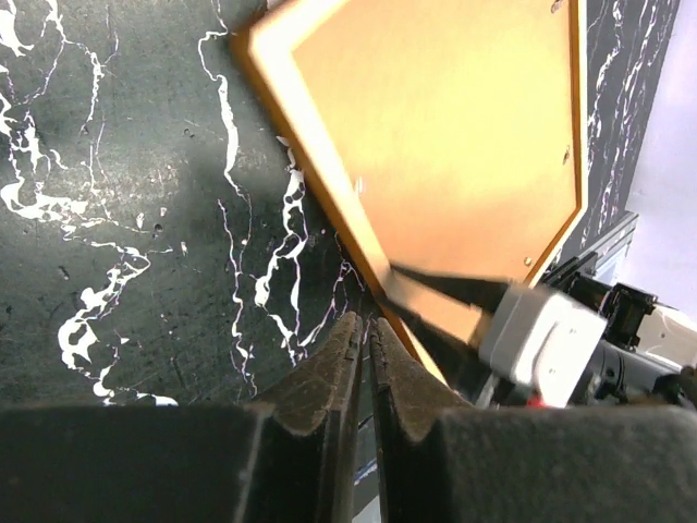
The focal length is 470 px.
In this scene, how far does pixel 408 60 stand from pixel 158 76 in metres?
0.166

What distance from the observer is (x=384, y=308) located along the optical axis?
37.8cm

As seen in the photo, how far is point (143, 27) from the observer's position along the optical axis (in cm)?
20.7

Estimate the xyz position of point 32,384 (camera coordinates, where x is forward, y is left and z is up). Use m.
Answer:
(0.225, 0.148, -0.057)

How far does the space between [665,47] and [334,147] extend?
26.62 inches

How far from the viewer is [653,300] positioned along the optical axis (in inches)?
24.90

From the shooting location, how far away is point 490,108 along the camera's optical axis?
0.402 m

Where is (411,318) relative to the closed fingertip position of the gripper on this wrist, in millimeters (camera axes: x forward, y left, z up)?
(185, -40, -22)

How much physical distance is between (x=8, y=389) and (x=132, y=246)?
0.083m

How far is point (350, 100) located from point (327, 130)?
2.4cm

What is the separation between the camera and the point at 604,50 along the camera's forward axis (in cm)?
53.7

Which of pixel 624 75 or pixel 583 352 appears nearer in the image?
pixel 583 352

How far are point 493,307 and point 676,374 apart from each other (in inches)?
5.18

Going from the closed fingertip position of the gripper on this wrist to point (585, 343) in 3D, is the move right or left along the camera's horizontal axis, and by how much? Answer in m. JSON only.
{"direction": "right", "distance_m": 0.107}

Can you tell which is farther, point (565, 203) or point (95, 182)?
point (565, 203)

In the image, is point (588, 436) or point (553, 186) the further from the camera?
point (553, 186)

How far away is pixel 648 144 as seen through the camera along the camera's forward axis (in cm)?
81.6

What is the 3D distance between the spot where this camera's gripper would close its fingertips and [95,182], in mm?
145

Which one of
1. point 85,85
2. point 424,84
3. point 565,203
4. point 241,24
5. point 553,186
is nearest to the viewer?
point 85,85

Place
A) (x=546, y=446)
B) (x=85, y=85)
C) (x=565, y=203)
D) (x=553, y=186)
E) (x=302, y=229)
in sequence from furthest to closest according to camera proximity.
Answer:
(x=565, y=203) → (x=553, y=186) → (x=302, y=229) → (x=85, y=85) → (x=546, y=446)

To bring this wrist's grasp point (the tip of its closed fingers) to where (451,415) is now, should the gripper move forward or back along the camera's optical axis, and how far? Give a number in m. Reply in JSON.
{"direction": "back", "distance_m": 0.111}

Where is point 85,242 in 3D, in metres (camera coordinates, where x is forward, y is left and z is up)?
(0.220, 0.120, 0.009)

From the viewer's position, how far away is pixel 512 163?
46.5 cm

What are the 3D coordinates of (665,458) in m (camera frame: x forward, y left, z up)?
(0.030, -0.021, -0.013)

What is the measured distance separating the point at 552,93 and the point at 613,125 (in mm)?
237

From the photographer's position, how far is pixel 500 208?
0.477m

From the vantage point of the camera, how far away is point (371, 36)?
284 mm
